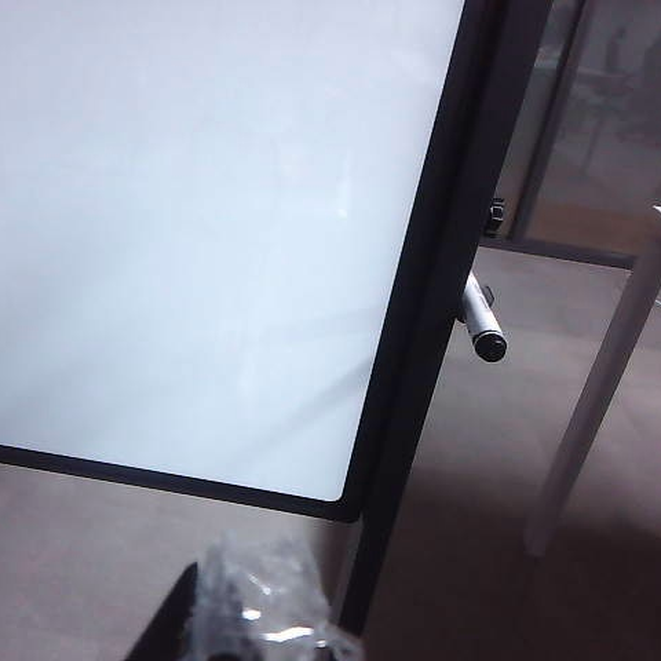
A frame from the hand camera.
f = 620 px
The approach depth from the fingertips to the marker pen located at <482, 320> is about 228 mm.
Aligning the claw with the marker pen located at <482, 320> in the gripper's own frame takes 119 mm right and 89 mm down.
